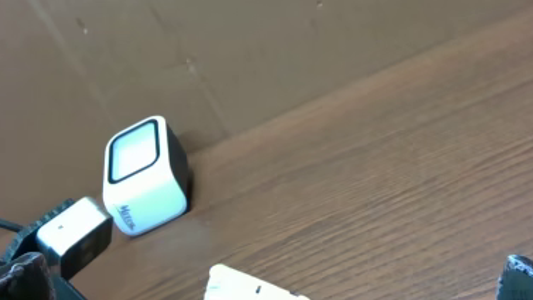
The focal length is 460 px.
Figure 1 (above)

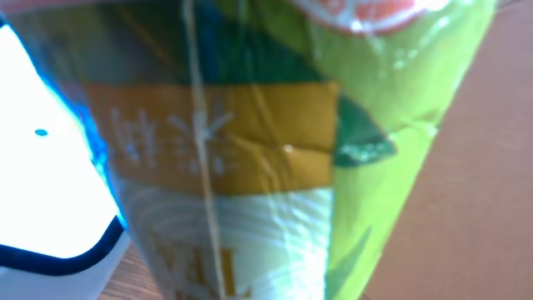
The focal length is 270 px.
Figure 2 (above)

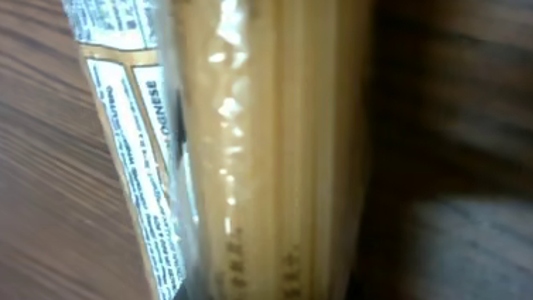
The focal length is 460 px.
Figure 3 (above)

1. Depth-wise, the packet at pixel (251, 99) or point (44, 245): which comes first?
The packet at pixel (251, 99).
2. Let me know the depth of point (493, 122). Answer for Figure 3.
3.3 inches.
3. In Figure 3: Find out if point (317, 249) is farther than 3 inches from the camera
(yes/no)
No.
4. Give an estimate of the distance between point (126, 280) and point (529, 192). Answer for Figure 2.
12.8 inches.
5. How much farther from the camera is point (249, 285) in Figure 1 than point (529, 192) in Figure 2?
4.5 inches.
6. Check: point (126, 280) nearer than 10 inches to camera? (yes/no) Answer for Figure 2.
Yes.
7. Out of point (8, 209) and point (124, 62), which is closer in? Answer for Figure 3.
Point (124, 62).
